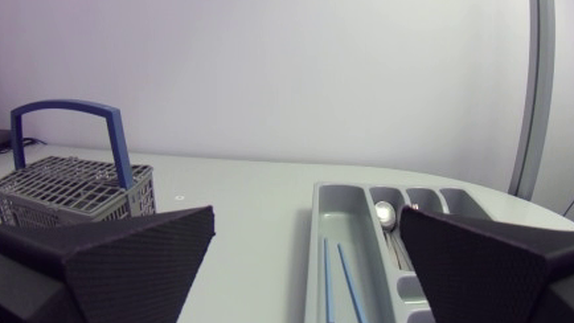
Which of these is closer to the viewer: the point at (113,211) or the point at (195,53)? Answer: point at (113,211)
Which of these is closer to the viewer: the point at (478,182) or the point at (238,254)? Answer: point at (238,254)
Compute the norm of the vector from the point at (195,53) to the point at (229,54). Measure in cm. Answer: 9.7
